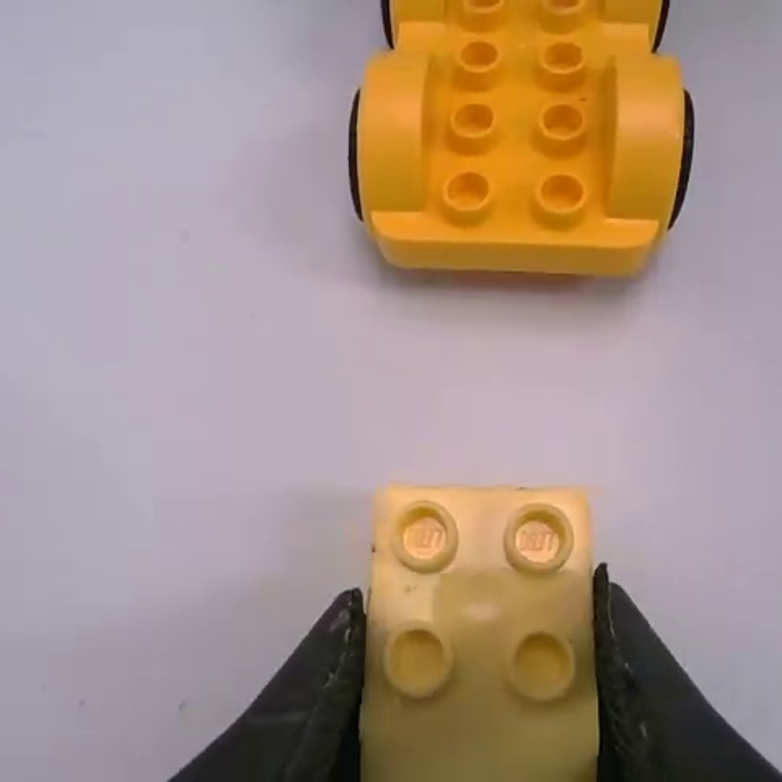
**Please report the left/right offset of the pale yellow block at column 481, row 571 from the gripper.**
Right by 0.3 cm.

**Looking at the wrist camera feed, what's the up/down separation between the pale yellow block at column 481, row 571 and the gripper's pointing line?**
Up by 1.1 cm.

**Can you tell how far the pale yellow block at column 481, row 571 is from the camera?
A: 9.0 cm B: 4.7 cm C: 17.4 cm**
A

